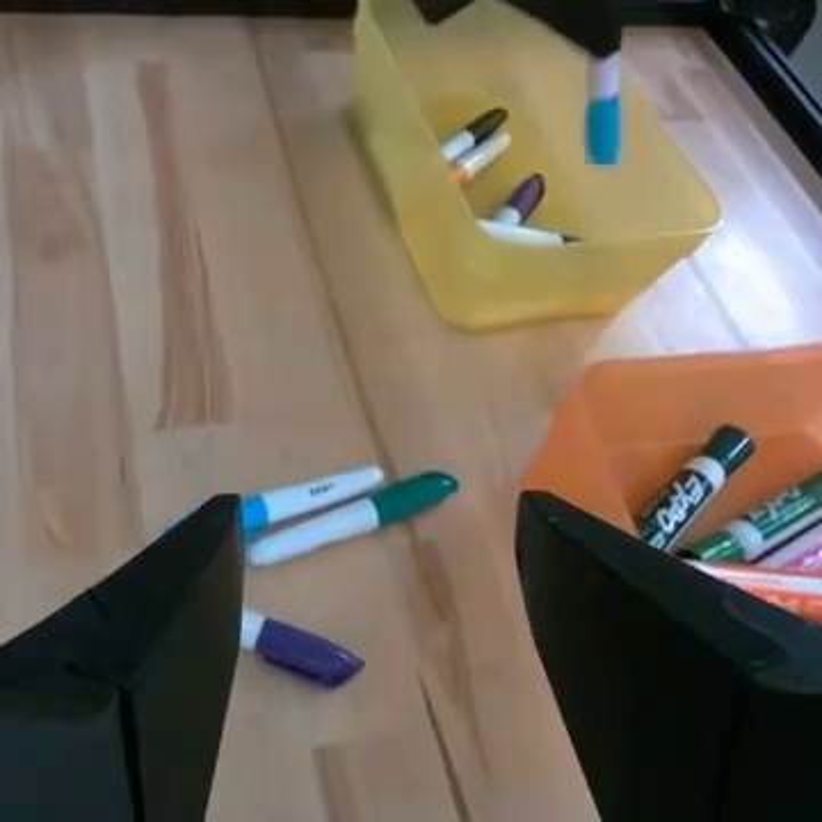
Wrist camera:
Operator: Ignoring horizontal offset, is the purple-capped marker at pixel (291, 649) down or up from the blue-capped marker at pixel (291, 501) in the frame?
Robot: down
Operator: Could you check whether the blue-capped marker at pixel (291, 501) is right or left of the gripper in this image?
Robot: left
Operator: Can you tell me which way the gripper should slide sideways to avoid the purple-capped marker at pixel (291, 649)?
Robot: right
Operator: Looking at this image, if the gripper moves 300 millimetres forward, will the fingertips stop short of the blue-capped marker at pixel (291, 501)? (Y/N)
Robot: N.
